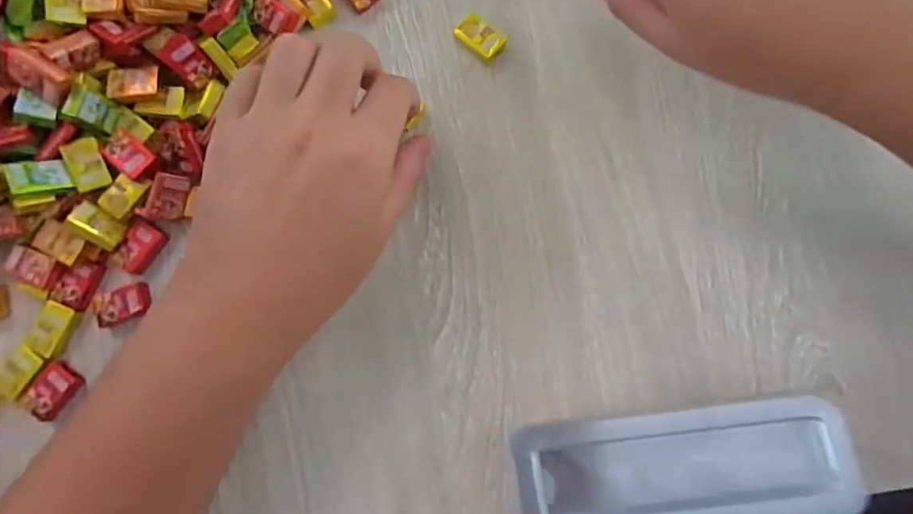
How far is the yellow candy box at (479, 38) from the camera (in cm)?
29.6
